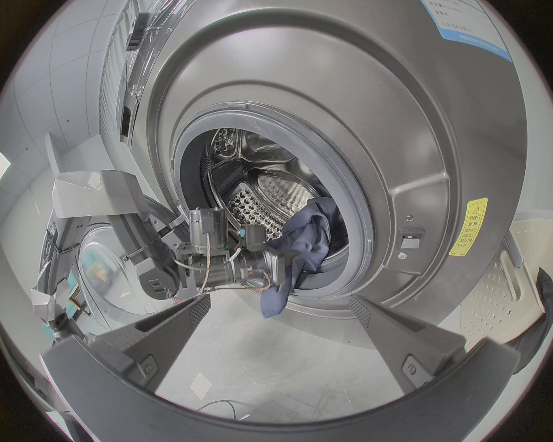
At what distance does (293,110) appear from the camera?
9.1cm

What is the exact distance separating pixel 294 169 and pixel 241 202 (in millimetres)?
220

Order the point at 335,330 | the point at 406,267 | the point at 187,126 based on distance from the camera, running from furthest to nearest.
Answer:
the point at 335,330
the point at 187,126
the point at 406,267

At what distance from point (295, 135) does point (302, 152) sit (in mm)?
13

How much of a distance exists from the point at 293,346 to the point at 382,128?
603mm

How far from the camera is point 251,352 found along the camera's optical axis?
0.438 m

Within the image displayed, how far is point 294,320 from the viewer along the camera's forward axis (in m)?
0.396

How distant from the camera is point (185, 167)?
20.2 centimetres

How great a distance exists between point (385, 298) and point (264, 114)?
0.240 metres

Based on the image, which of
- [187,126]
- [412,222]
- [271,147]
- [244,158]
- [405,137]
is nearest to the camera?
[405,137]

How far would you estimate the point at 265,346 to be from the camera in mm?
448

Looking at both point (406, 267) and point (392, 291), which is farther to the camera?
point (392, 291)

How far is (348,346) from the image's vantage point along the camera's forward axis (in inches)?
13.90

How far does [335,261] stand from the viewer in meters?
0.250

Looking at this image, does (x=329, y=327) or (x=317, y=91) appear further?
(x=329, y=327)

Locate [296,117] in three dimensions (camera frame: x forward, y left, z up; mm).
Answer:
(93, -13, 73)

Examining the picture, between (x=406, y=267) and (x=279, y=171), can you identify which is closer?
(x=406, y=267)

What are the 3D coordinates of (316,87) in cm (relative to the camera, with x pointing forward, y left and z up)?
(7.3, -2.4, 8.3)

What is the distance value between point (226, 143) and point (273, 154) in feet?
0.540

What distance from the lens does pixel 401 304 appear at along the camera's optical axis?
0.140m

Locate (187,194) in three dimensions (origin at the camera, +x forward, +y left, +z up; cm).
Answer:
(24.9, 16.7, 4.8)

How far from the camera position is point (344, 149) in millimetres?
92

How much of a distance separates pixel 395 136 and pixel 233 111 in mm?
120
